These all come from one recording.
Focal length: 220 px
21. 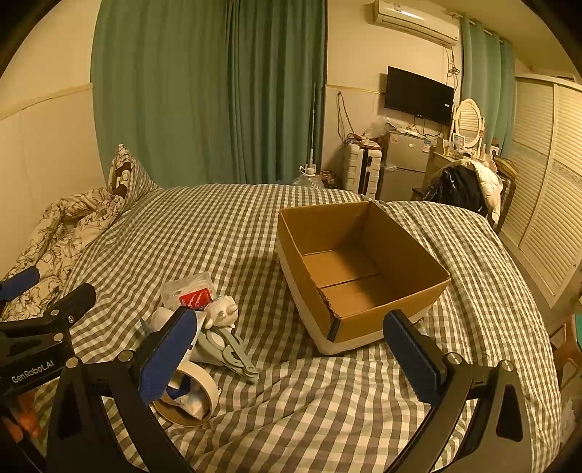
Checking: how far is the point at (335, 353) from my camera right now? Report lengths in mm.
Maybe 257 mm.
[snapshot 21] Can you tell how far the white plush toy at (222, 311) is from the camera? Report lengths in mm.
Approximately 278 mm.
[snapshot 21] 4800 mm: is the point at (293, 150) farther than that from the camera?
No.
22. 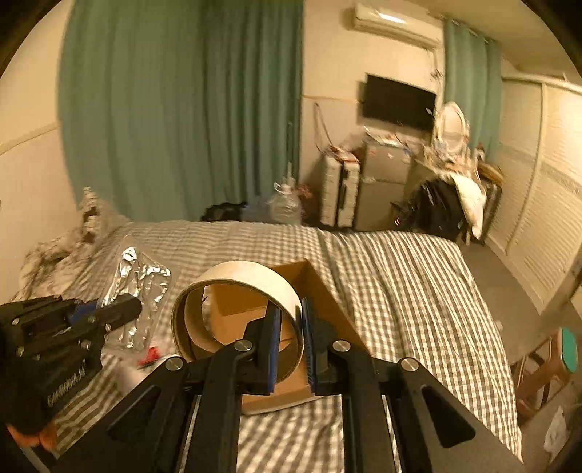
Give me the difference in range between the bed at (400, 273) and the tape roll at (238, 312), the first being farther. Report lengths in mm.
The bed at (400, 273) is 88 mm farther back.
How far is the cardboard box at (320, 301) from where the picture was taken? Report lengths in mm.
381 mm, roughly.
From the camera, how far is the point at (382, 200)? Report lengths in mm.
1771 mm, roughly.
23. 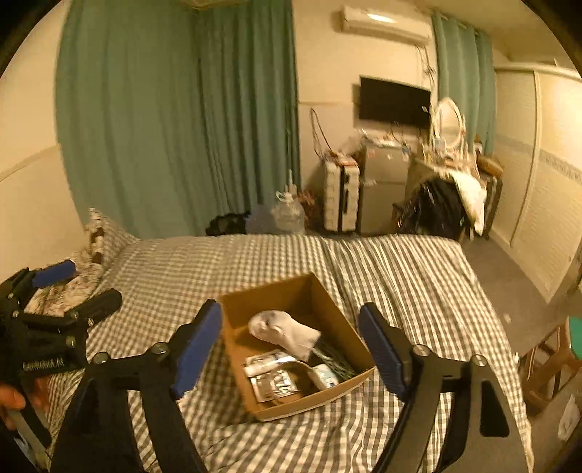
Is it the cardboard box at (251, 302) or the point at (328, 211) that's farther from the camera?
Probably the point at (328, 211).
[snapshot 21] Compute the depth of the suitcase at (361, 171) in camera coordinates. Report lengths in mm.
Close to 1673 mm.
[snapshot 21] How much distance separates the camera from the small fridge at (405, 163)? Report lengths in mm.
1612 mm, roughly.
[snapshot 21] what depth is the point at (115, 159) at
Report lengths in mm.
Approximately 522 mm.
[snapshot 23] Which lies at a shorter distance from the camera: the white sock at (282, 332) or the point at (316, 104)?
Should be the white sock at (282, 332).
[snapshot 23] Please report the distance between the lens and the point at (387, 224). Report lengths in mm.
It's roughly 1875 mm from the lens.
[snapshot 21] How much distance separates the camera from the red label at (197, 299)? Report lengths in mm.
Around 316 mm.
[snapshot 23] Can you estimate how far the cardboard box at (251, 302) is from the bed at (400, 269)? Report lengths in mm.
Just about 389 mm.
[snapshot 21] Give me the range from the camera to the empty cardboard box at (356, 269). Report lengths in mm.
Depth: 406 mm.
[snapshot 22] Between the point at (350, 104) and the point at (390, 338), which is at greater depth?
The point at (350, 104), I'd say.
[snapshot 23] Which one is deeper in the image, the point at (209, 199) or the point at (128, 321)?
My answer is the point at (209, 199).
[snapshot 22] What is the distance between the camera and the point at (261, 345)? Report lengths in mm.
It's 82 mm away.
